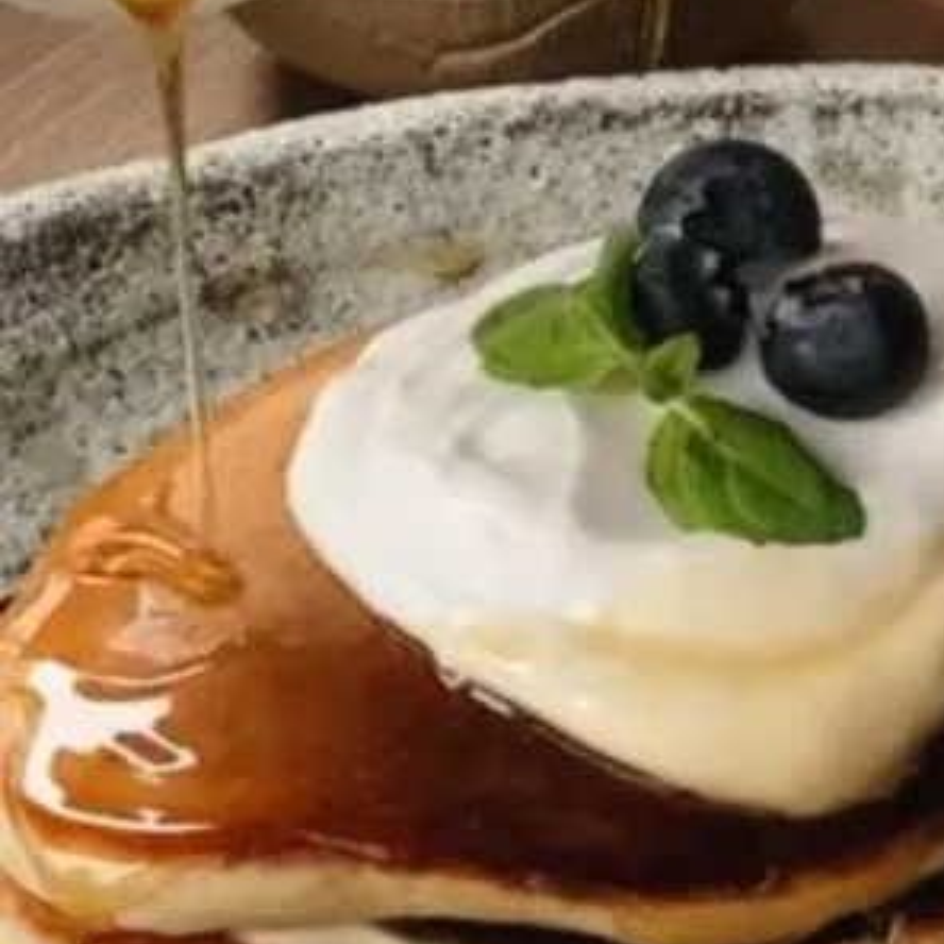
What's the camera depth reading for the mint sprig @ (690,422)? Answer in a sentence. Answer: In this image, the depth of the mint sprig @ (690,422) is roughly 0.559 meters.
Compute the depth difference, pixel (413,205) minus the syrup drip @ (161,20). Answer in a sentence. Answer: With the syrup drip @ (161,20) set to zero depth, pixel (413,205) sits at 0.115 meters.
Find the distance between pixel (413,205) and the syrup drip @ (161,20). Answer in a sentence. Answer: Going straight from pixel (413,205) to the syrup drip @ (161,20) covers 0.118 meters.
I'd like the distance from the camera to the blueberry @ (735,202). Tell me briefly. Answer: Measured from the camera, the blueberry @ (735,202) is 0.574 meters away.
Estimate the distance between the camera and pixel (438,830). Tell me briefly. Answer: The depth of pixel (438,830) is 0.546 meters.
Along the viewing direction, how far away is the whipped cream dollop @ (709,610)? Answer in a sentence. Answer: The camera is separated from the whipped cream dollop @ (709,610) by 0.552 meters.
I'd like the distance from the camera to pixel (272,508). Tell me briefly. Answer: The camera's distance to pixel (272,508) comes out to 0.582 meters.
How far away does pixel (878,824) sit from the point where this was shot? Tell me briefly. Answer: The depth of pixel (878,824) is 0.552 meters.
